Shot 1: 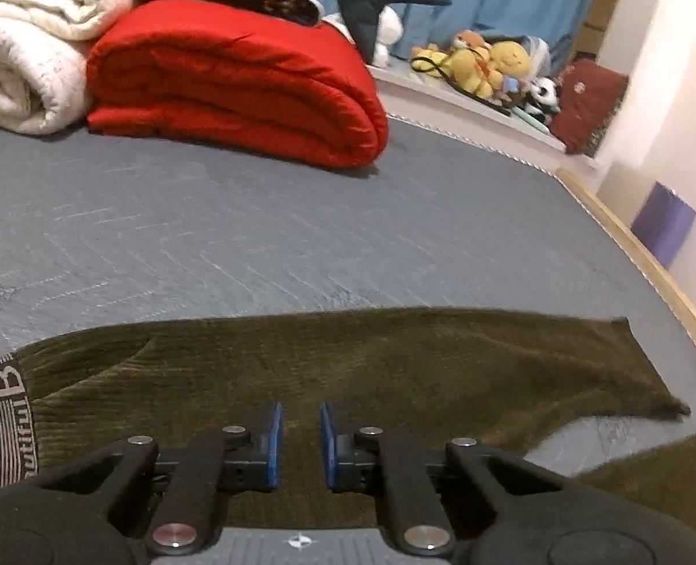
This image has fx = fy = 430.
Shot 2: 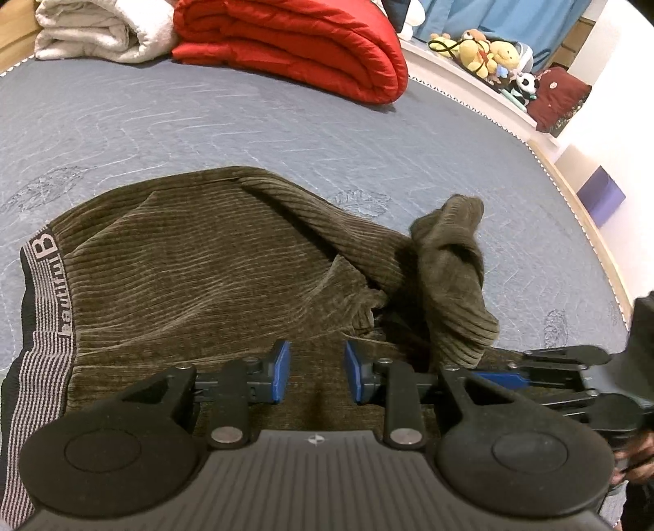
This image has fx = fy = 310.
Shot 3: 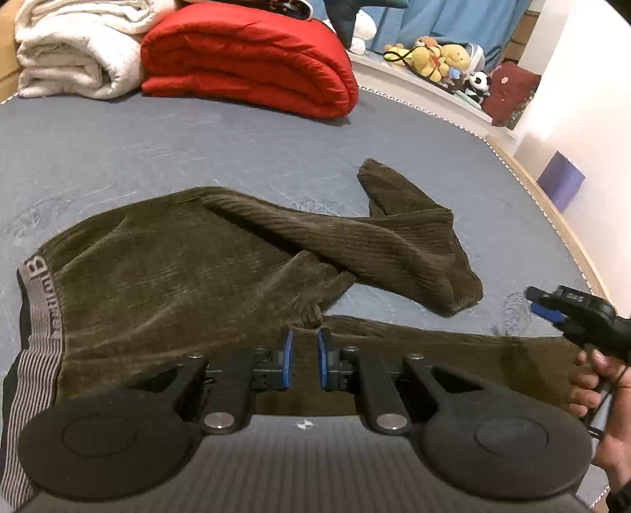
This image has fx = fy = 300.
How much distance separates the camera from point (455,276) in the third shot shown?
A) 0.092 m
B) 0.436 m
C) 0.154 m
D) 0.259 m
B
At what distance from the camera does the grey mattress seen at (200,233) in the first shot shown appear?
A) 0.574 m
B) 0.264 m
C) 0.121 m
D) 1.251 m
A
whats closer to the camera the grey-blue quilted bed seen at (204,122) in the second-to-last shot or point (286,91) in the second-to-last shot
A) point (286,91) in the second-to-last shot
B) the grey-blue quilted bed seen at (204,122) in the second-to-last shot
B
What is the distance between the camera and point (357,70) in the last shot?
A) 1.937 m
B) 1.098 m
B
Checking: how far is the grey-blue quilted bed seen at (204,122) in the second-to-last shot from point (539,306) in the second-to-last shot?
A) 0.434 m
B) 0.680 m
B
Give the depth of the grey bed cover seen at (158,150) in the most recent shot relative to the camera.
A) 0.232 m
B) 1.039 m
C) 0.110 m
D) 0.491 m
D
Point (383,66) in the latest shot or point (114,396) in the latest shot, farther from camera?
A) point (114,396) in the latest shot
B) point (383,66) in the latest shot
B
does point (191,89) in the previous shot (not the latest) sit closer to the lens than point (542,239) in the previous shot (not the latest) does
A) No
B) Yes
B
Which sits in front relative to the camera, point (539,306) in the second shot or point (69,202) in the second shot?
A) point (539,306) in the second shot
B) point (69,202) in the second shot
B
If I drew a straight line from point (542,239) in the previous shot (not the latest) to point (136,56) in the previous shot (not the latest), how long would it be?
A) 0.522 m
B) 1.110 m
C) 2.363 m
B
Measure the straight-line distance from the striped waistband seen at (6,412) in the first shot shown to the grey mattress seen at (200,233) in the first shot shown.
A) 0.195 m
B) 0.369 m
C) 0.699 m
B
